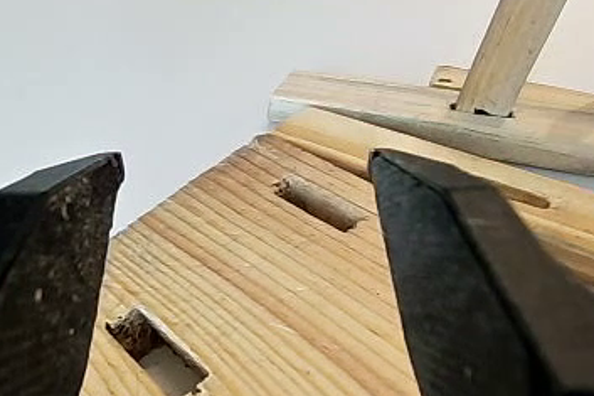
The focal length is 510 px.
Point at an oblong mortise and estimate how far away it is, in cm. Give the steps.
Location: (169, 368)
Endpoints: (122, 317), (197, 392)
Apparent span = √((197 - 122)² + (392 - 317)²) = 106 px
True span ≈ 3.7 cm
Depth = focal length × true span / apparent span = 510 × 3.7 / 106 = 17.8 cm
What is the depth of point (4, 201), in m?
0.072
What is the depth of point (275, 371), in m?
0.161
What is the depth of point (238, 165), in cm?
24.6
